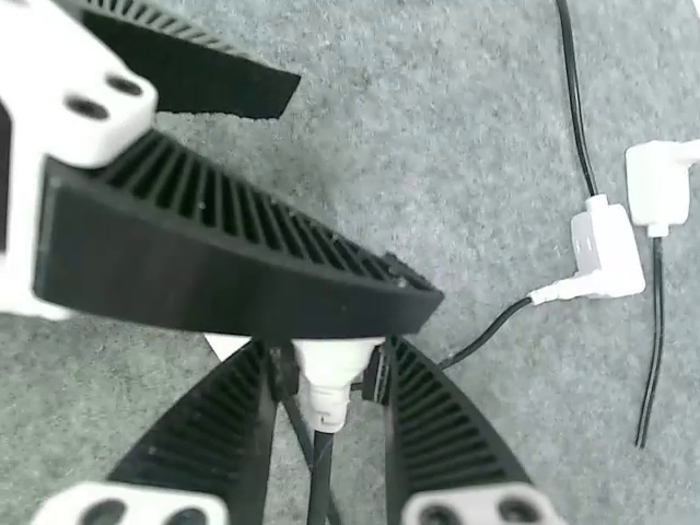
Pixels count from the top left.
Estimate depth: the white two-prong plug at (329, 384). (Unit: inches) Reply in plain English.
The photo places the white two-prong plug at (329, 384) at a depth of 4.8in.
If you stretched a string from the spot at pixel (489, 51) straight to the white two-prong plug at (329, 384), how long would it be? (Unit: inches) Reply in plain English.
The actual distance between the spot at pixel (489, 51) and the white two-prong plug at (329, 384) is close to 8.9in.
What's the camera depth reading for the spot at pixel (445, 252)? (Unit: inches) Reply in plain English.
Seen from the camera, the spot at pixel (445, 252) lies at a depth of 10.0in.
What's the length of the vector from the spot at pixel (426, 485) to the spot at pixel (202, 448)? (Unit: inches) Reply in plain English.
The spot at pixel (426, 485) and the spot at pixel (202, 448) sit about 1.5in from each other.
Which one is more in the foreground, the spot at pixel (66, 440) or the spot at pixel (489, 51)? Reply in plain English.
For the spot at pixel (66, 440) versus the spot at pixel (489, 51), closer to the camera is the spot at pixel (66, 440).
